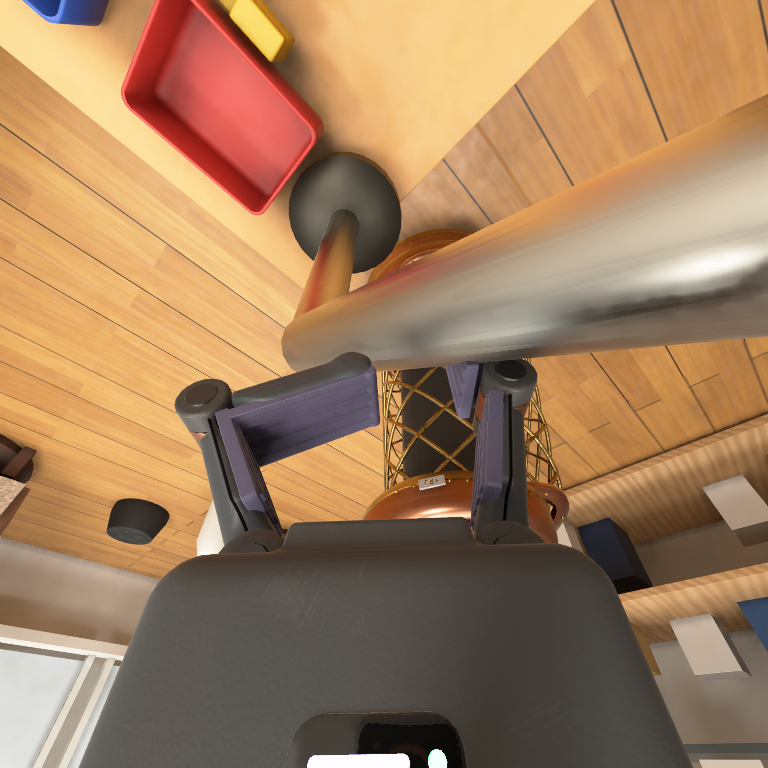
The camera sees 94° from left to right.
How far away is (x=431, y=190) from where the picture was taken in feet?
3.676

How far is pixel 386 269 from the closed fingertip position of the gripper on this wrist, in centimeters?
106.3

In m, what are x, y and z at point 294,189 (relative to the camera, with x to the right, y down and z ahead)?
(-0.083, -0.180, 0.332)

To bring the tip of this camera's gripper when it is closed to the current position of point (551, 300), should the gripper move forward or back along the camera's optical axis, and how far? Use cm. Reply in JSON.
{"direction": "back", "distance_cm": 6.4}

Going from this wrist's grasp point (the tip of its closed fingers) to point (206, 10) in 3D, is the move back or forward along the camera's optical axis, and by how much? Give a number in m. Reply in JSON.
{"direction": "forward", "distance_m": 0.098}

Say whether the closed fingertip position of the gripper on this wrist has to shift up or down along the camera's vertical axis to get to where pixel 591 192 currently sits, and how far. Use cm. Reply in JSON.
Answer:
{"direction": "up", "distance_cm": 1.8}

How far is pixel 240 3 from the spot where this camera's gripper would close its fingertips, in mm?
272

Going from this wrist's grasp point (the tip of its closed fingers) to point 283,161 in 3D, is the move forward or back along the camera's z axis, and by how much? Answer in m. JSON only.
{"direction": "forward", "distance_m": 0.195}

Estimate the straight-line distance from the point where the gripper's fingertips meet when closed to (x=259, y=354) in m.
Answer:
1.546

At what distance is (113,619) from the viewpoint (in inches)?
123.91

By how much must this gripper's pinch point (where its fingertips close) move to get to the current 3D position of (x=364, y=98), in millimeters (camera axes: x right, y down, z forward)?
(-15, -223, 166)

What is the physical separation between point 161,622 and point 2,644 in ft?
13.953

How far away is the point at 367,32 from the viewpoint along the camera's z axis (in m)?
0.274

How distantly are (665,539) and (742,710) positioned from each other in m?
0.905

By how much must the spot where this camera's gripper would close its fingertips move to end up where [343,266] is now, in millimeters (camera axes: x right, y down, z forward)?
(-27, -67, 120)

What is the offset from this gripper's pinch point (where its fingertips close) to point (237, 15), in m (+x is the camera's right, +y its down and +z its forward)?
(-0.097, -0.230, 0.105)

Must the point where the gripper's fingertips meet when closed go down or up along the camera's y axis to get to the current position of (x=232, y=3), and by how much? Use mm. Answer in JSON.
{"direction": "up", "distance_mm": 242}

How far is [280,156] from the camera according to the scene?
1.076 feet

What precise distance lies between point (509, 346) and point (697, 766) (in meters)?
3.255

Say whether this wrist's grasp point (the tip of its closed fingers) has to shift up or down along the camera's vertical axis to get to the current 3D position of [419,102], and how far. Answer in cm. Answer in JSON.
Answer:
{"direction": "up", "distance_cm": 22.0}
